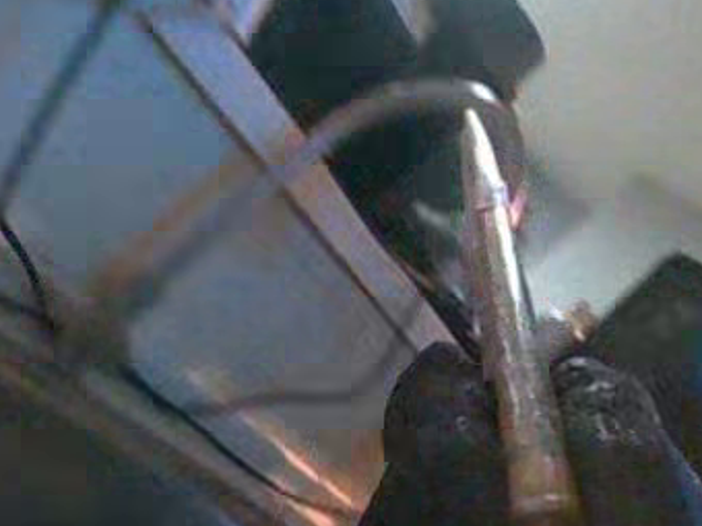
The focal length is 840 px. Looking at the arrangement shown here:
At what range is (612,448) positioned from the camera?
2.80 inches

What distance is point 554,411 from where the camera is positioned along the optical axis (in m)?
0.079

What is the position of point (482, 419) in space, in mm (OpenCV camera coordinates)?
(12, 15, 77)

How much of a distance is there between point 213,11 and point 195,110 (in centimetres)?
6.9

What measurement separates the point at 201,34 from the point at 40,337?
0.739 ft

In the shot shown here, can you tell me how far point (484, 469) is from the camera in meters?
0.070

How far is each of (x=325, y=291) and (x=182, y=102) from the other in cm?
21.0

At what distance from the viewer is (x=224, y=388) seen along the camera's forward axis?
0.710 m

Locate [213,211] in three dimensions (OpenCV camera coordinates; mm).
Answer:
(-94, -33, 586)

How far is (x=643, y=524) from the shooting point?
64mm

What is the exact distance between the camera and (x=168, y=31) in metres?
0.536

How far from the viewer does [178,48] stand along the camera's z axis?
54.5 centimetres

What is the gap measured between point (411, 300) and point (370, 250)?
72 mm

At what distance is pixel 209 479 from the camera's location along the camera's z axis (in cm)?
65.7

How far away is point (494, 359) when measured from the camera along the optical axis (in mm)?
89

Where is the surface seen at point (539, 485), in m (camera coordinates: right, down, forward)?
(0.016, 0.019, 0.069)
